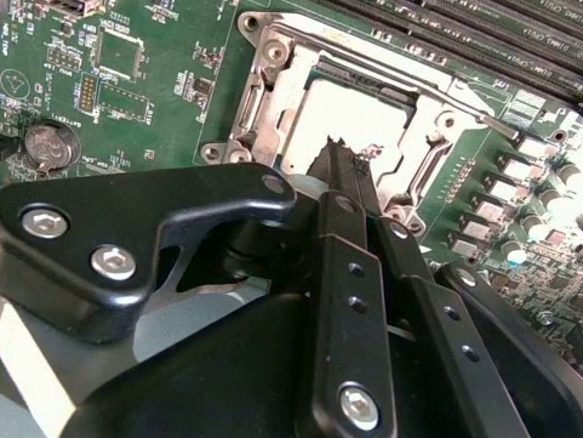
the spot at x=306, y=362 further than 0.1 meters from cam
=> no
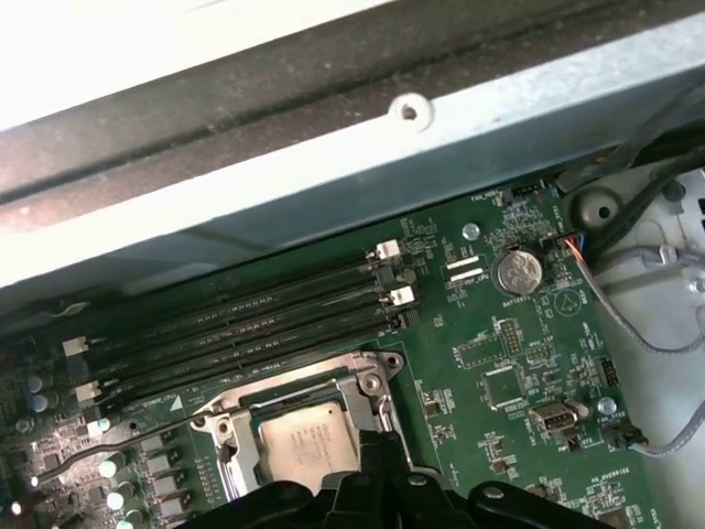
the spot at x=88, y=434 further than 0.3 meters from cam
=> no
